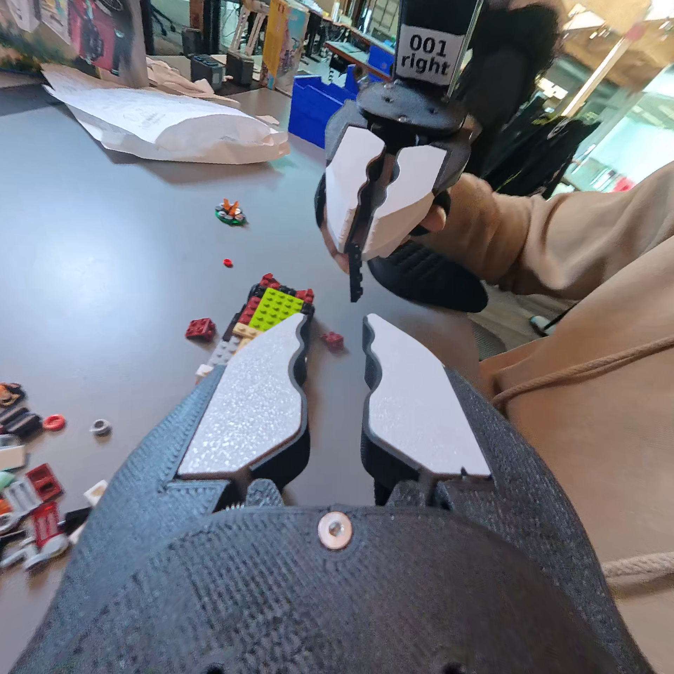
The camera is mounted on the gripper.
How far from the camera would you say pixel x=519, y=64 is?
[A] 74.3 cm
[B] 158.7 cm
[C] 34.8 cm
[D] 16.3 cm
A
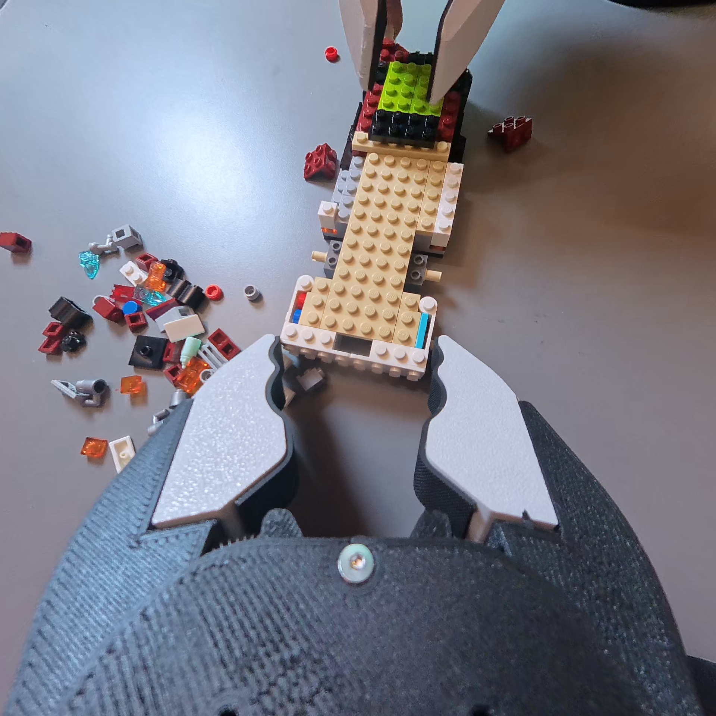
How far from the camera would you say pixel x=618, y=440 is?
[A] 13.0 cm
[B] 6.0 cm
A
